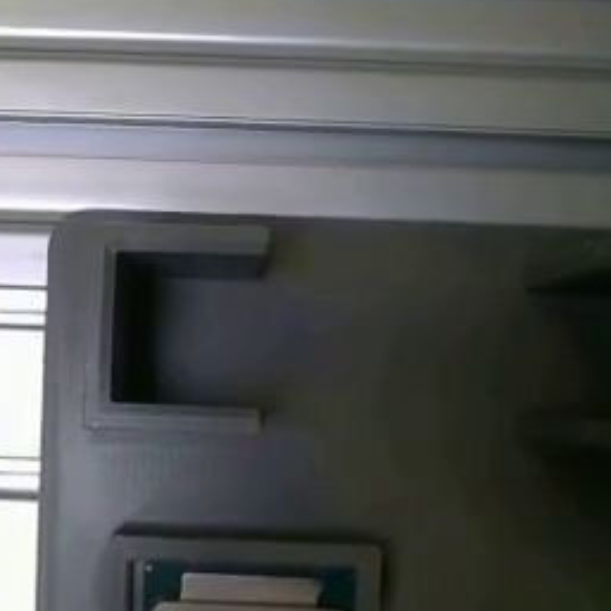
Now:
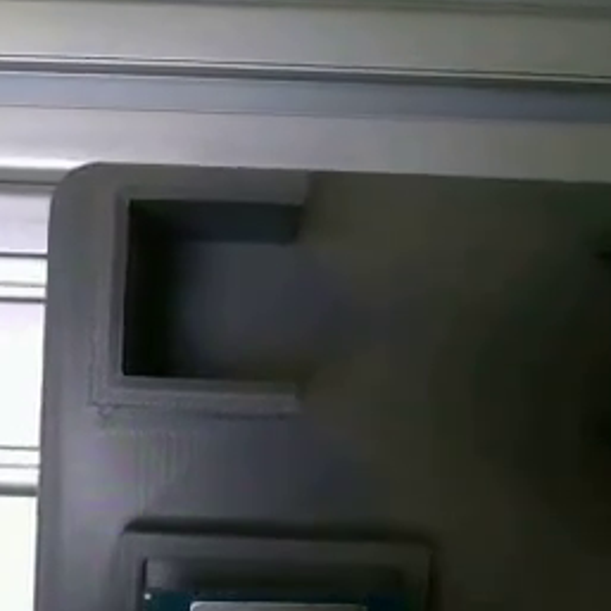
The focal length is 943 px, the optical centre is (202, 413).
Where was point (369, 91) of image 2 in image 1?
[332, 142]
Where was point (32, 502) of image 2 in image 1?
[34, 507]
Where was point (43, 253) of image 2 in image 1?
[44, 286]
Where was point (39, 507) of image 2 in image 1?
[40, 512]
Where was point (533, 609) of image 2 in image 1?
[475, 601]
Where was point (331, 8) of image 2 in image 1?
[298, 69]
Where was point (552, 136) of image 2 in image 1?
[494, 183]
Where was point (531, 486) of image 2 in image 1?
[473, 492]
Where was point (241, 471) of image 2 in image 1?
[217, 479]
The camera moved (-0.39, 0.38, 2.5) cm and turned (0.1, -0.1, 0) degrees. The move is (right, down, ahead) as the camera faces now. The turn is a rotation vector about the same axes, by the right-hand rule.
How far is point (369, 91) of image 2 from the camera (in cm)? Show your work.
Same point in image 1: (332, 142)
Lens distortion: small
Corrected for the turn = (332, 142) rotated by (-0.1, 0.1, 0) degrees = (334, 144)
Shift in y = 144 - 91 = 53 px
Pixels from centre = 144 - 413 = -269 px
Depth = (focal length · move down - pixels from centre · move ahead) / shift = (943 · 0.38 - (-269) · 2.5) / 53 = (358.34 - (-672.5)) / 53 = 1030.84 / 53 = 19.4 cm
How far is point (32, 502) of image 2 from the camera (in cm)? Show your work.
Same point in image 1: (34, 507)
Lens distortion: small
Corrected for the turn = (34, 507) rotated by (-0.1, 0.1, 0) degrees = (36, 509)
Shift in y = 509 - 502 = 7 px, too small to triangulate
Estimated depth ≈ 19.3 cm
